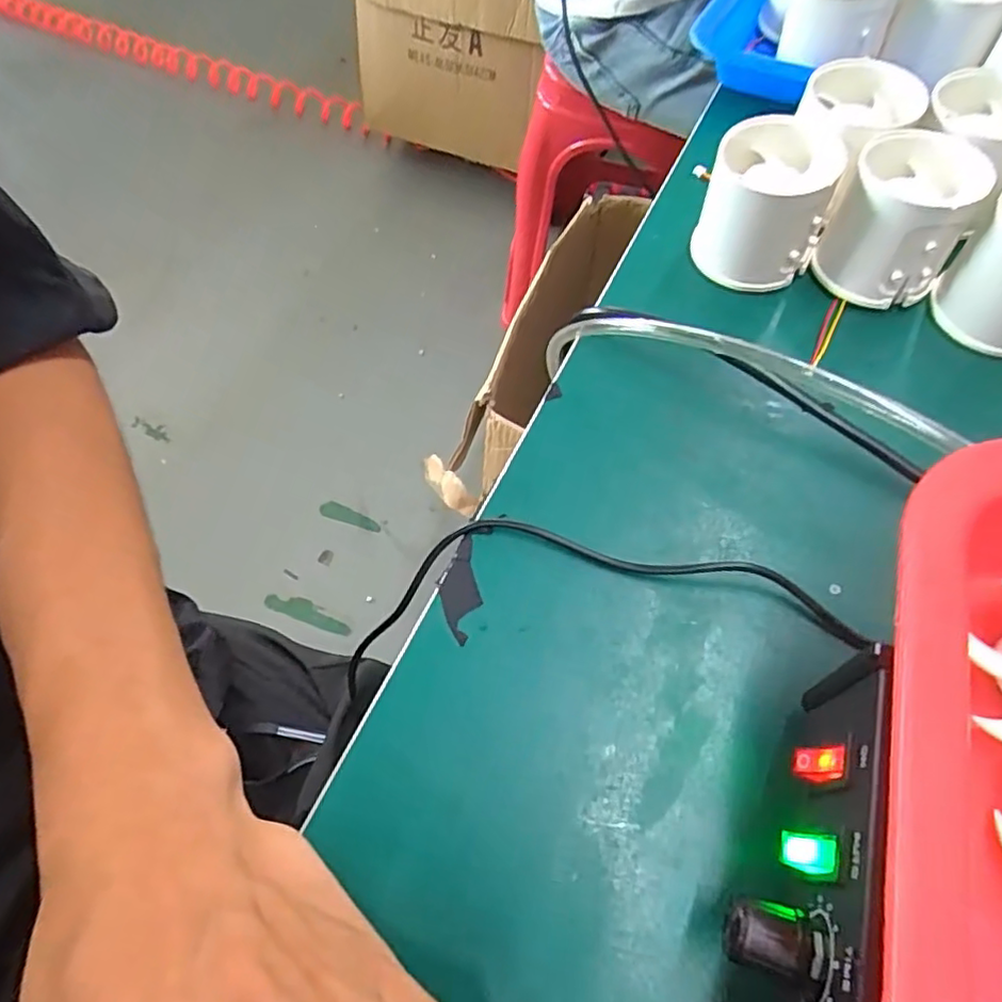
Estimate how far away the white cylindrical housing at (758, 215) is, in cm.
31.1
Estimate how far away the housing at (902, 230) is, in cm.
30.0
